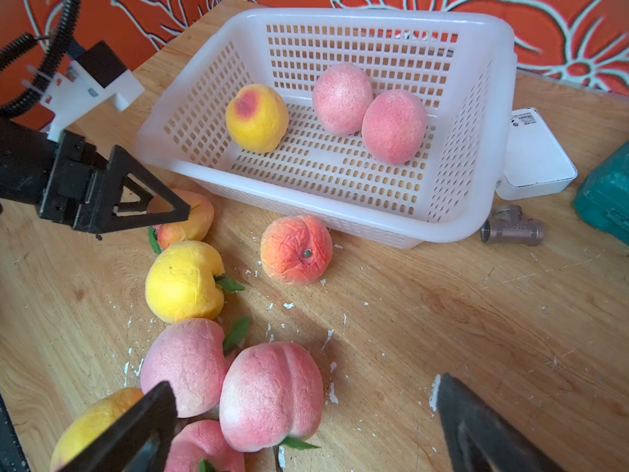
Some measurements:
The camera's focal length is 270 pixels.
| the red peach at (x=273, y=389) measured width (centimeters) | 7.7 |
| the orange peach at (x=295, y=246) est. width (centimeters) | 7.1 |
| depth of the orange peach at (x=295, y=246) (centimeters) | 25.2 |
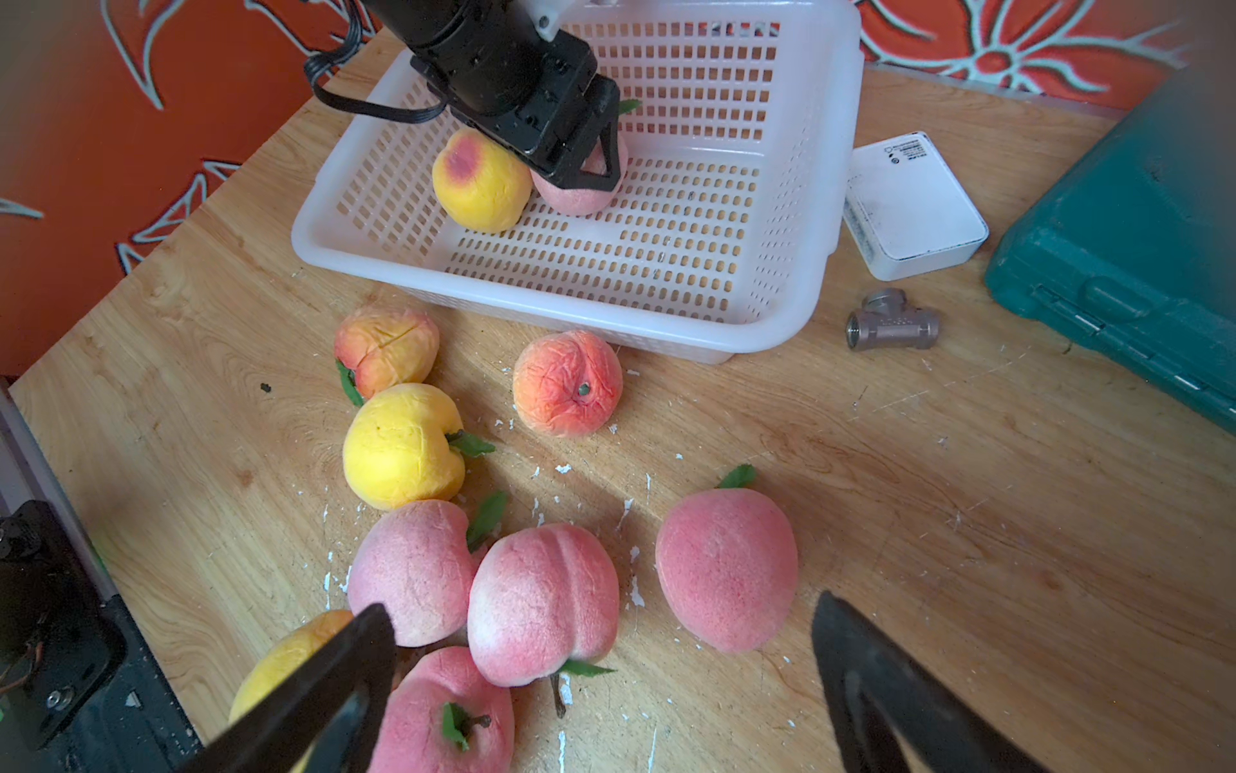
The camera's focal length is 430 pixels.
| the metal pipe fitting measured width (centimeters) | 3.7 |
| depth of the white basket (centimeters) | 34.6 |
